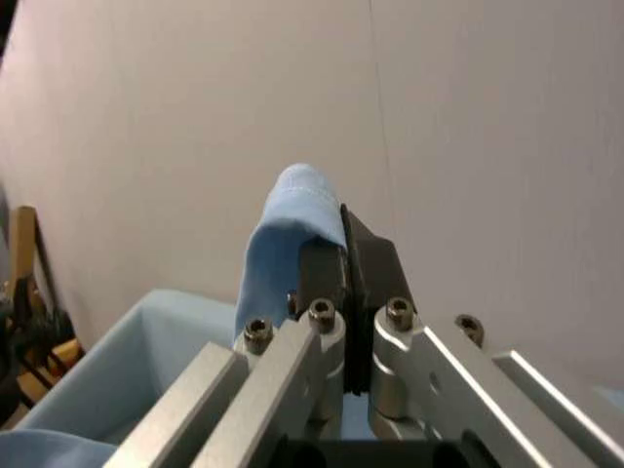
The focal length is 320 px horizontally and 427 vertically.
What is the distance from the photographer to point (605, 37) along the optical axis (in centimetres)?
39.7

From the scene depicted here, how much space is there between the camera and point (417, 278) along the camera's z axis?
24.76 inches

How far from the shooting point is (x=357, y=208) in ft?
2.227
